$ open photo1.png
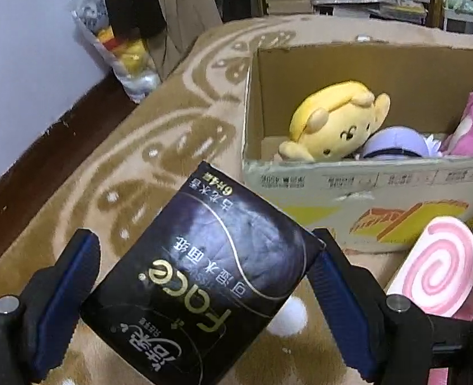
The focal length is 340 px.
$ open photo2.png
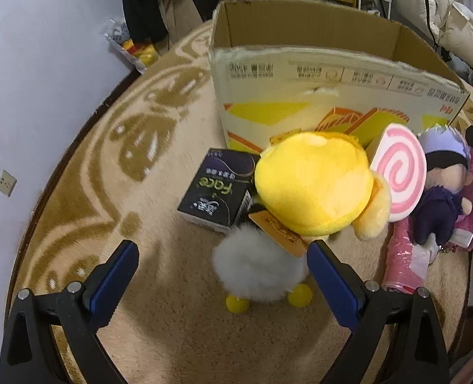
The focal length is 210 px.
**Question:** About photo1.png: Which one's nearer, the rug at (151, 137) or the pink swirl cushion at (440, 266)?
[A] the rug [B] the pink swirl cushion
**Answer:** [B] the pink swirl cushion

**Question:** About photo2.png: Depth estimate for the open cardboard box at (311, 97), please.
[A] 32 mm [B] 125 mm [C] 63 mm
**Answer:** [B] 125 mm

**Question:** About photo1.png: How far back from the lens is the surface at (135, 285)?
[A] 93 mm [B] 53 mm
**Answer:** [A] 93 mm

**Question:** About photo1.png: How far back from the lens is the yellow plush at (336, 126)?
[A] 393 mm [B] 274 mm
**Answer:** [B] 274 mm

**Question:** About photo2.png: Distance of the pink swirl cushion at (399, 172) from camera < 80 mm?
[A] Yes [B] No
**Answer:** [B] No

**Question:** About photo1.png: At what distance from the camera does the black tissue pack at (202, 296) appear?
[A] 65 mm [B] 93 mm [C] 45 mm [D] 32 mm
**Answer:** [B] 93 mm

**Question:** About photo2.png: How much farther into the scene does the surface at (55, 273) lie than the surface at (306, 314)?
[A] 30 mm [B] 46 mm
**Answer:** [A] 30 mm

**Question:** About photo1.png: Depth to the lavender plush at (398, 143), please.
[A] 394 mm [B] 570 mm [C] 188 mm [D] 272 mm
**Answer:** [D] 272 mm

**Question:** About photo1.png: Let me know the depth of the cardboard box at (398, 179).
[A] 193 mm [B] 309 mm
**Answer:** [A] 193 mm

